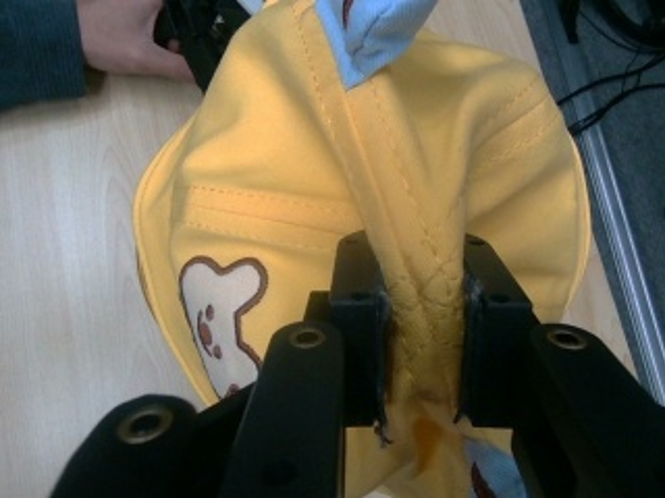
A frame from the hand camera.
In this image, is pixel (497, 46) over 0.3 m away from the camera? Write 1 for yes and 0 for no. 1
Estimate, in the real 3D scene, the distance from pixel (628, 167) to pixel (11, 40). Around 1.475 m.
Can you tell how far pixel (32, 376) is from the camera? Around 0.367 m.
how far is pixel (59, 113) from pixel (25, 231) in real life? Around 0.108 m.
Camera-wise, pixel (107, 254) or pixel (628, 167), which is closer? Pixel (107, 254).
